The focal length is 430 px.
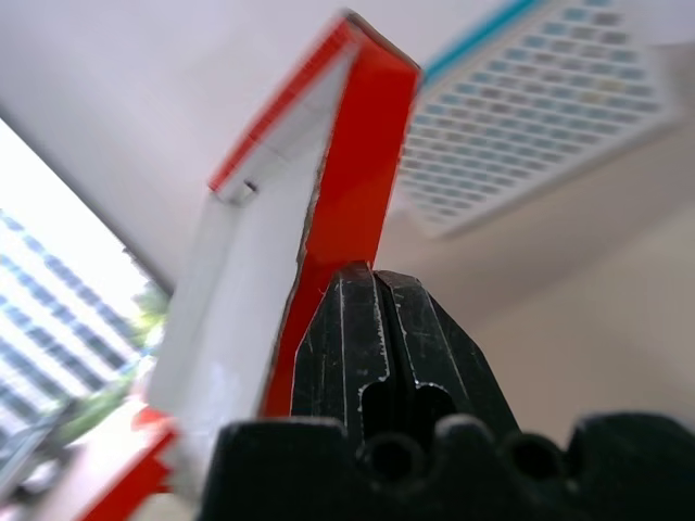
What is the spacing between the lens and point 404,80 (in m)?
0.127

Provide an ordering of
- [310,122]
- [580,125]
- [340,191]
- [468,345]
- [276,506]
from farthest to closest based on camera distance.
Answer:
1. [580,125]
2. [310,122]
3. [340,191]
4. [468,345]
5. [276,506]

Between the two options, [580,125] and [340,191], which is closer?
[340,191]

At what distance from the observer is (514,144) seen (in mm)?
311

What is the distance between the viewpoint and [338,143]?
4.54 inches

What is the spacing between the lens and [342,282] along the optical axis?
0.270ft

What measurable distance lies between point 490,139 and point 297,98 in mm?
186

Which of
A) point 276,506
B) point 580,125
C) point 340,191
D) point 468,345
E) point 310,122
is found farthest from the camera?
point 580,125

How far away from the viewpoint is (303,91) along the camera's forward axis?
17.3 cm

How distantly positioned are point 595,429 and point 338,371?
0.113 feet

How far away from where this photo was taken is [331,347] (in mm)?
67

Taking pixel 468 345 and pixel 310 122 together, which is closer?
pixel 468 345

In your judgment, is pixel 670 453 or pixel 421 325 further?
pixel 421 325

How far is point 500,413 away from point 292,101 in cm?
16.2

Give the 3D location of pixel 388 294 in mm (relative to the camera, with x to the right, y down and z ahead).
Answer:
(9, 6, 80)

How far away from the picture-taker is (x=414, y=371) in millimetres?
63

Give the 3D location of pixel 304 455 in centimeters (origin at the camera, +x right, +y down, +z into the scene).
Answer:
(-0.4, 2.4, 5.3)

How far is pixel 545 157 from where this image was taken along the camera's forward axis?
1.007 ft

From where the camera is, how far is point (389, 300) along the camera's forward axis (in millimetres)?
78

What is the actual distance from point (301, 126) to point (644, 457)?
178mm

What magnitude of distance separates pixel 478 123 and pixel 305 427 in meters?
0.302

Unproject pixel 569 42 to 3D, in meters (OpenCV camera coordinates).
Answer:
(0.145, -0.138, 0.269)

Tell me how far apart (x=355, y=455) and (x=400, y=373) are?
1.4cm
